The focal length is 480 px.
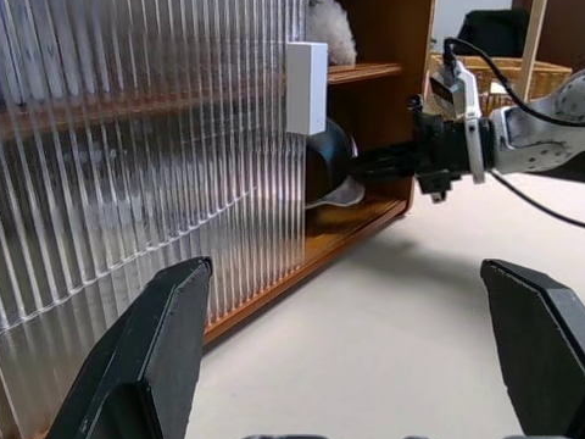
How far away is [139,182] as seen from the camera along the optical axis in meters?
0.264

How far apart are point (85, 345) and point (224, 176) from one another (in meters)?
0.130

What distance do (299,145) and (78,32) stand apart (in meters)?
0.183

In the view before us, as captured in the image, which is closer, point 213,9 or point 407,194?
point 213,9

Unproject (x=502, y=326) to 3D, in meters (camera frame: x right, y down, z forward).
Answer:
(0.044, 0.022, 0.098)

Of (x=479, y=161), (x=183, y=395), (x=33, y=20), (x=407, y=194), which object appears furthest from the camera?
(x=407, y=194)

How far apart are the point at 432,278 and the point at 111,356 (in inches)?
13.73

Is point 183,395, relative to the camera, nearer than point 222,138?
Yes

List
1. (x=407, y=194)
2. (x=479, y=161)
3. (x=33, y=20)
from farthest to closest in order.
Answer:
(x=407, y=194) → (x=479, y=161) → (x=33, y=20)

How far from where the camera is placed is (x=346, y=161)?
1.529ft

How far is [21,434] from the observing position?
0.776 ft

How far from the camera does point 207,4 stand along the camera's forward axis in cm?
27.8

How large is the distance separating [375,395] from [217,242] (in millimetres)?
141

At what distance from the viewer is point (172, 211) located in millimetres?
286

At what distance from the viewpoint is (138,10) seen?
24.4 centimetres

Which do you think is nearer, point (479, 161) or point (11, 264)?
point (11, 264)

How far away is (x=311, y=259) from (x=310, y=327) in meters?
0.096

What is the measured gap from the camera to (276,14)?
1.067 ft

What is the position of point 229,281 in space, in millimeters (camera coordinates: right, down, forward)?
(-44, 43, 337)

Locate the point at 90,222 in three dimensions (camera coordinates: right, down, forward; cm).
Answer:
(-10.1, 0.2, 24.6)

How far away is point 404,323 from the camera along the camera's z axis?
1.071 feet

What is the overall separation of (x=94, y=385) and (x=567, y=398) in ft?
0.232

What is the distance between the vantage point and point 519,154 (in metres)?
0.403
